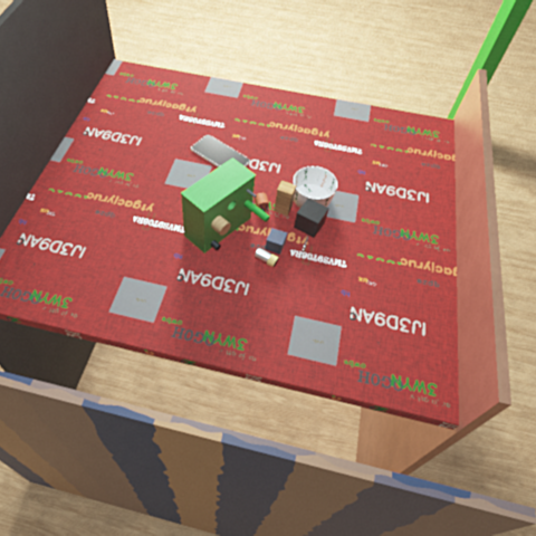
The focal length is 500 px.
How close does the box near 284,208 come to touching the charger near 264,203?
1.3 centimetres
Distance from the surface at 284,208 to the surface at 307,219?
8.0 centimetres
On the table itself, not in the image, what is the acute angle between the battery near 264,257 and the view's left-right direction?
29 deg
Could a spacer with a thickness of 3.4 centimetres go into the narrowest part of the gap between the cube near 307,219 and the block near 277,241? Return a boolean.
true
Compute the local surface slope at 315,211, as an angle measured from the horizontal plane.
0 deg
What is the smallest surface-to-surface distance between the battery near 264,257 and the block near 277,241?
1.4 centimetres
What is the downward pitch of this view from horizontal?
55 deg
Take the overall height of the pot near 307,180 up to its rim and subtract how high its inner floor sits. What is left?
5.5 centimetres
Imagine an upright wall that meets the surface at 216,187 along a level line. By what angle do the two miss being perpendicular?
0 deg
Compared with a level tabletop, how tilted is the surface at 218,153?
0 deg
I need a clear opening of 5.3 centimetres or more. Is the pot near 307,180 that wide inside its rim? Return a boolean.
true
